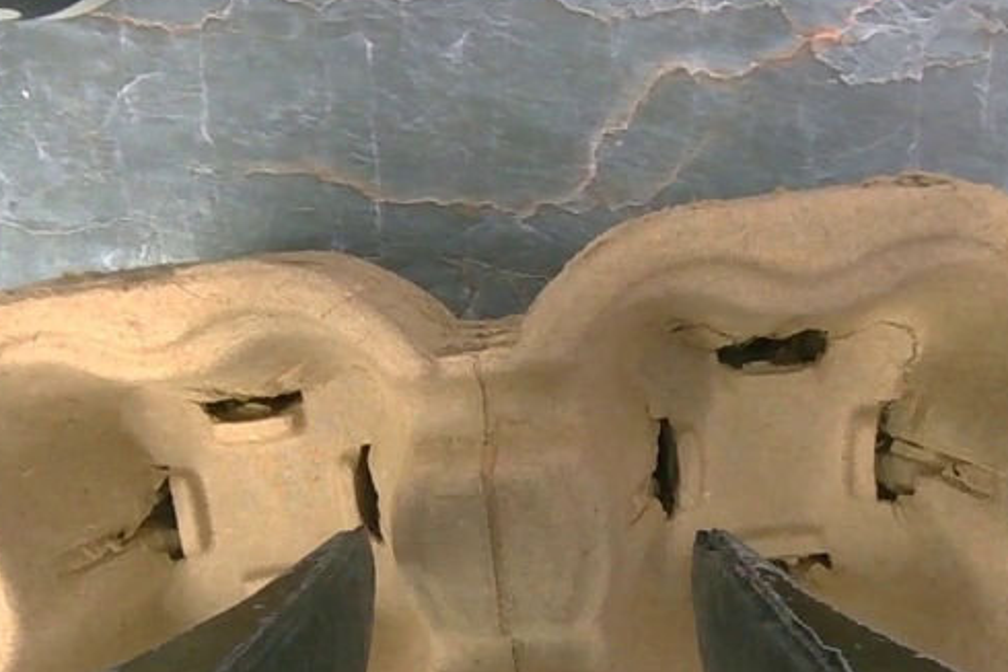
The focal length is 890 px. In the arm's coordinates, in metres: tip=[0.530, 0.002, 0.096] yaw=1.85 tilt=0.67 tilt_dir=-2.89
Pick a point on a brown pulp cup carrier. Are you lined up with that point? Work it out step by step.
Brown pulp cup carrier: at (825, 372)
Where the gripper would land if it went straight down: (531, 542)
Error right in the image: about 0.060 m
Error up in the image: about 0.025 m
Image right, in the arm's axes = (cos(yaw), sin(yaw)) = (cos(1.85), sin(1.85)) = (-0.276, 0.961)
Image up, in the arm's axes = (-sin(yaw), cos(yaw)) = (-0.961, -0.276)
Move = error right * image right + error up * image up = 0.060 * (-0.276, 0.961) + 0.025 * (-0.961, -0.276) = (-0.041, 0.051) m
Goal = tip + move = (0.530, 0.002) + (-0.041, 0.051) = (0.489, 0.053) m
Length of the move = sqrt((-0.041)^2 + 0.051^2) = 0.065 m
Lined up (within 0.02 m)? 0.065 >= 0.02, so no
